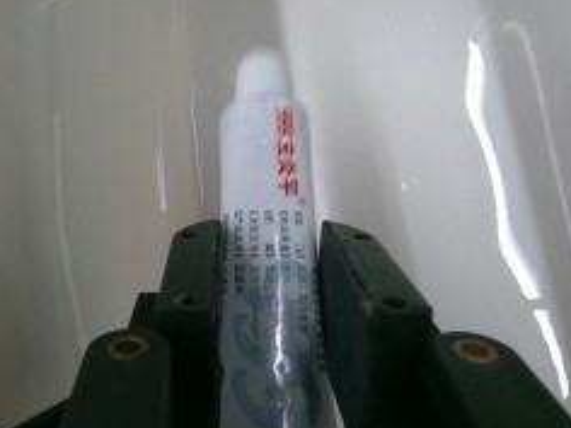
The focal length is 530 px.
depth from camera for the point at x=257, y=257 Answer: Close to 9.0 cm.
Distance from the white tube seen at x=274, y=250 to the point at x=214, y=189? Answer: About 11.4 cm.
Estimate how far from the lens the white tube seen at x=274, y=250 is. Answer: About 9.0 cm.
